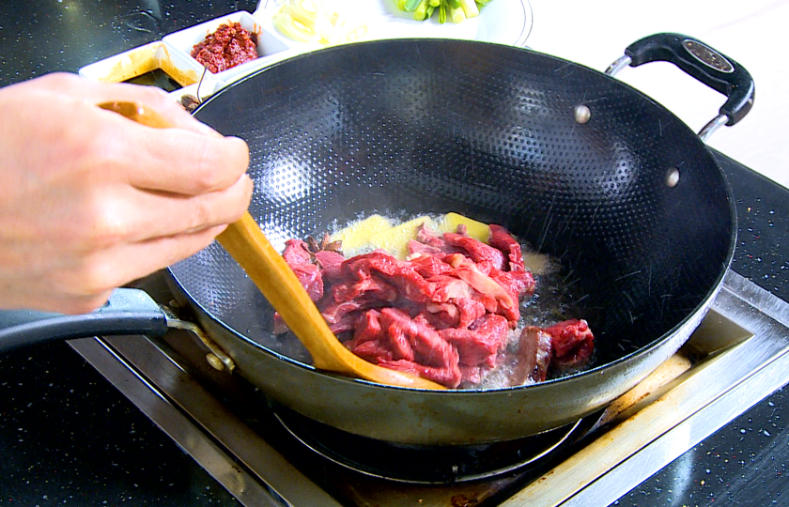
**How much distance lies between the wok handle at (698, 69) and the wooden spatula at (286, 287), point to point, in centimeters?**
35.2

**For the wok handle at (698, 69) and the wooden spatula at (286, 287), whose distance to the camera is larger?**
wok handle

